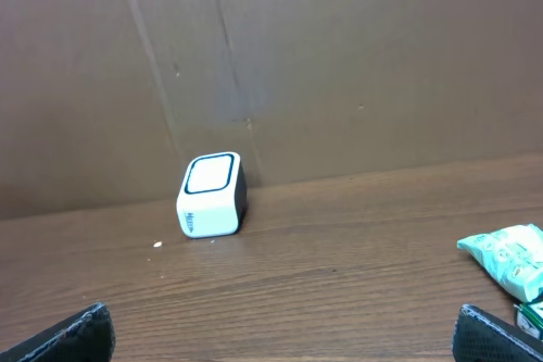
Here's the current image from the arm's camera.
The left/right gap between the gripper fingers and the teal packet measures 204 millimetres to the right.
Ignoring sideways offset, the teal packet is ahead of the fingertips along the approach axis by 162 millimetres.
